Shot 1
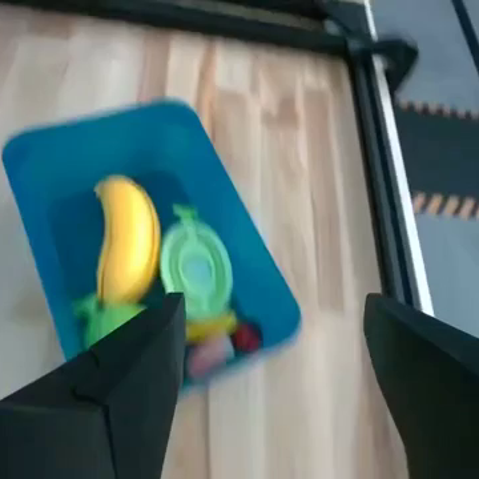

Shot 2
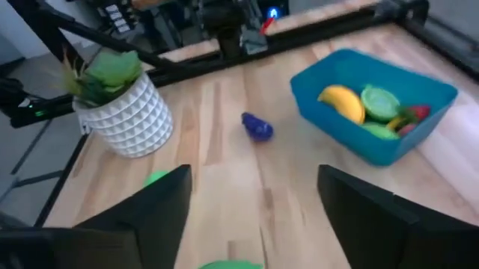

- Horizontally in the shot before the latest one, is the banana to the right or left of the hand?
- left
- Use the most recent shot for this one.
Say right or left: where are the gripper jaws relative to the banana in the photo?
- left
